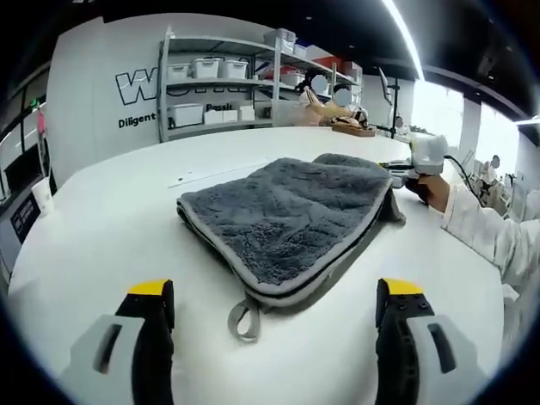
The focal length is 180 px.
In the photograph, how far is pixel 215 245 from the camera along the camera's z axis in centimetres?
15.1

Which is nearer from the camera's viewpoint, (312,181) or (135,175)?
(312,181)

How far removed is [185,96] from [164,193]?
97.71 inches

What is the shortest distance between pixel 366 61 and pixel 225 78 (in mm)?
4558

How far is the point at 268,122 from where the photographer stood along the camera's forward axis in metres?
2.43

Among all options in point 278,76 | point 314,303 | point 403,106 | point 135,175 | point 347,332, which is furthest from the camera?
point 403,106

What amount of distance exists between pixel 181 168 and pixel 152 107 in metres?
2.25

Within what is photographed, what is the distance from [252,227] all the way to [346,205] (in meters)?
0.11

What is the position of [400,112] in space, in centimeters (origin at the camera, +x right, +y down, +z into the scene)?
(407.5, -284.2, 409.7)

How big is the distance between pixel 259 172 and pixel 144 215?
0.617ft

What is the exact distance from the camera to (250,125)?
2814 millimetres

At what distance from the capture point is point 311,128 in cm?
125.1

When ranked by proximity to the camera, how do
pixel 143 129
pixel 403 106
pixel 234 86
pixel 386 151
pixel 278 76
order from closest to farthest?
1. pixel 386 151
2. pixel 143 129
3. pixel 278 76
4. pixel 234 86
5. pixel 403 106

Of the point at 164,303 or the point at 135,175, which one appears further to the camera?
the point at 135,175

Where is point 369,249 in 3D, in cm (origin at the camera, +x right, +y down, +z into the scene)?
(11.2, 5.4, 17.9)

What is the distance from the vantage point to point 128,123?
1.65 metres

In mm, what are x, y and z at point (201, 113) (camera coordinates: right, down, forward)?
(-858, -1114, 1964)

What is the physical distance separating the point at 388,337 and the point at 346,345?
49mm

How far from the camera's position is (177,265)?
0.15 metres

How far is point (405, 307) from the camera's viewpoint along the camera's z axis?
0.194 feet

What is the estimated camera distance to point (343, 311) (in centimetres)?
11.7

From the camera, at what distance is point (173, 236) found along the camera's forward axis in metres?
0.19

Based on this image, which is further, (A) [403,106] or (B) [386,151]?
(A) [403,106]
